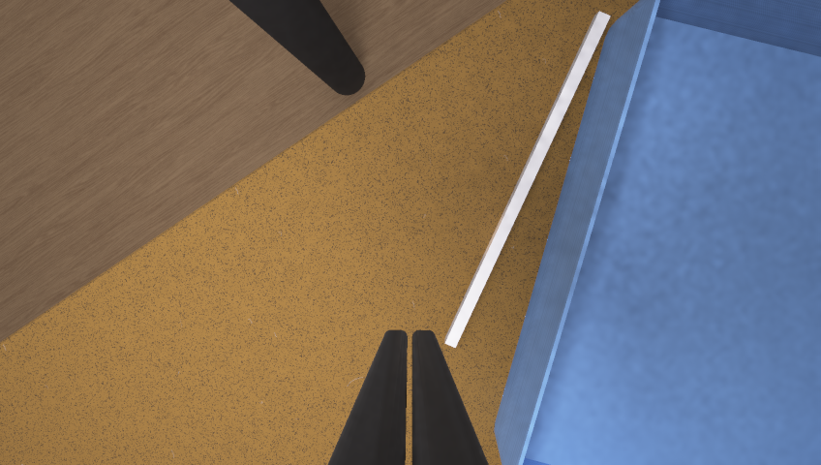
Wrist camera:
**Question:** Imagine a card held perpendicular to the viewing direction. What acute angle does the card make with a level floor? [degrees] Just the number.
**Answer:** 7

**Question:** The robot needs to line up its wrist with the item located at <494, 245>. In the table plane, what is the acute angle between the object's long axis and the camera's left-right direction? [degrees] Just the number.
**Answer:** 66

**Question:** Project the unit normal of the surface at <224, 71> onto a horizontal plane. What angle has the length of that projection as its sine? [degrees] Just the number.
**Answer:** 0

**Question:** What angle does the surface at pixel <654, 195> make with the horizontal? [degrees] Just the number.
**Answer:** 0

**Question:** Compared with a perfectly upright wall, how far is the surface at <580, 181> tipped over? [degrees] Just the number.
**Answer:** 0

